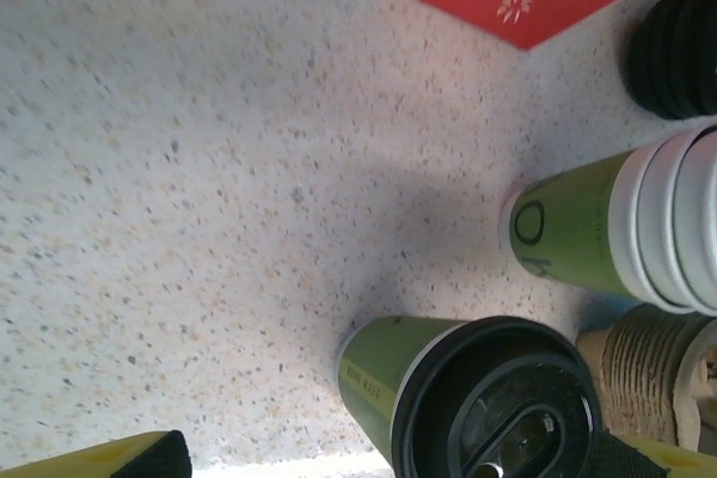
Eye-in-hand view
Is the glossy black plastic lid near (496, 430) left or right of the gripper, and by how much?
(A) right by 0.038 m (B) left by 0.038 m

A

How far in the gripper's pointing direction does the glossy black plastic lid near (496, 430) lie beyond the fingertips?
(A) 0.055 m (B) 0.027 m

A

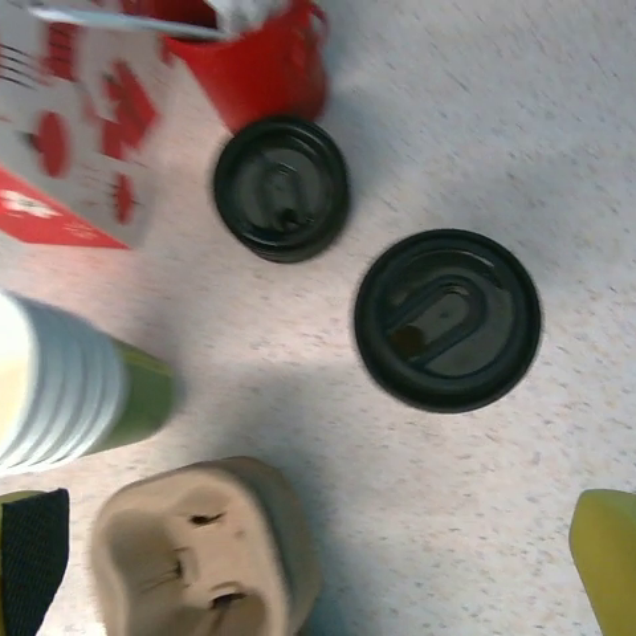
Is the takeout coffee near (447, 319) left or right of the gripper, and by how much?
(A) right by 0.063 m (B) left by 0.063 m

A

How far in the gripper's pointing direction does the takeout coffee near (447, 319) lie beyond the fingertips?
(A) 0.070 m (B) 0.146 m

B

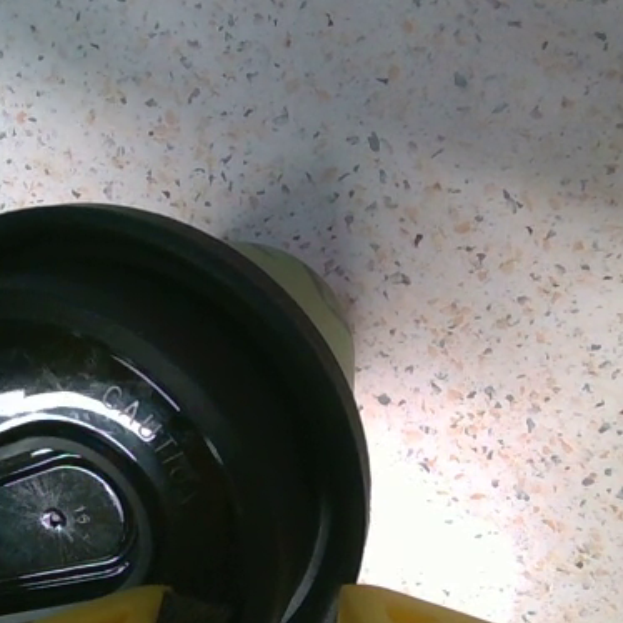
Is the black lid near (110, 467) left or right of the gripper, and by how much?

Left by 0.019 m.

